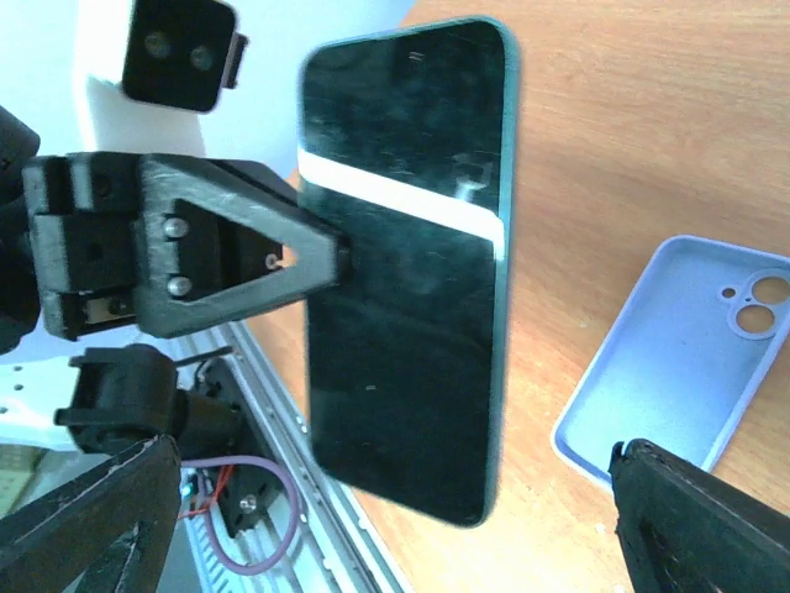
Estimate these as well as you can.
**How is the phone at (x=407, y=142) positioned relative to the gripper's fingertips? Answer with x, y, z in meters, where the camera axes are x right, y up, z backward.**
[0.004, 0.076, -0.040]

